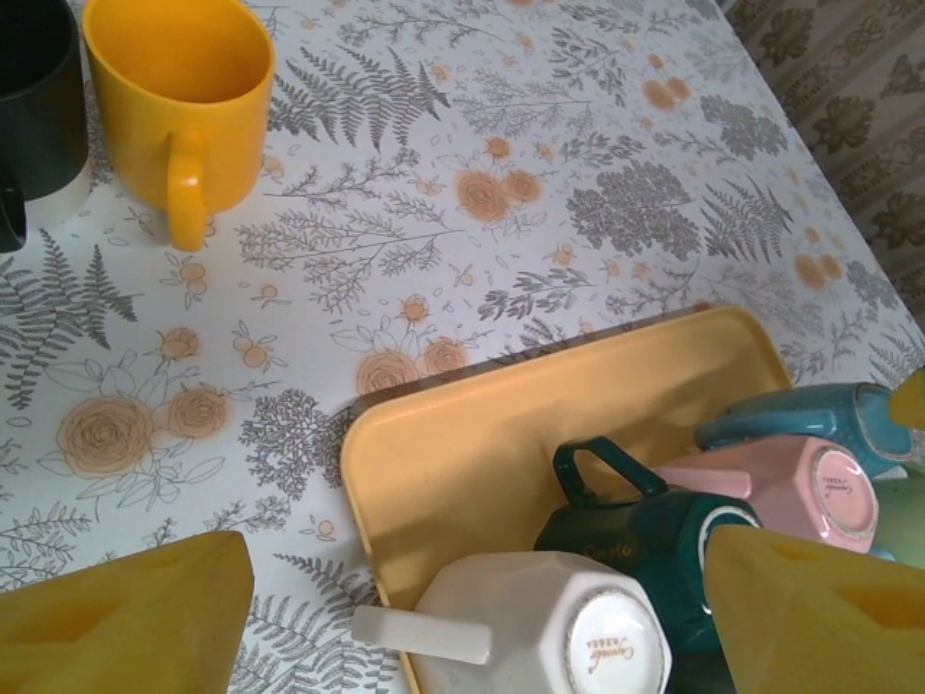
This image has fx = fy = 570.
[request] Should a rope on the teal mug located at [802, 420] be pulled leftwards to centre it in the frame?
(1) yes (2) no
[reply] (1) yes
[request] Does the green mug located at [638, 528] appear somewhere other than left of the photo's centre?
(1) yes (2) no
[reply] (1) yes
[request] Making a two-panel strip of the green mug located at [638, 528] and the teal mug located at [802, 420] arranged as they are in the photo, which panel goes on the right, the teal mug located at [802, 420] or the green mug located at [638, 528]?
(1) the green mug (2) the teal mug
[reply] (2) the teal mug
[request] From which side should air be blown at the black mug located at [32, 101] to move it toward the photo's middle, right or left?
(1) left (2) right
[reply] (1) left
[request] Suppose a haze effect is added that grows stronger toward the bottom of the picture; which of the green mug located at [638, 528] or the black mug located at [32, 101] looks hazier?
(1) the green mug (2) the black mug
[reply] (1) the green mug
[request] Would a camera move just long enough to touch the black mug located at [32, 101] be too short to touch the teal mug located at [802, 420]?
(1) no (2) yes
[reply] (2) yes
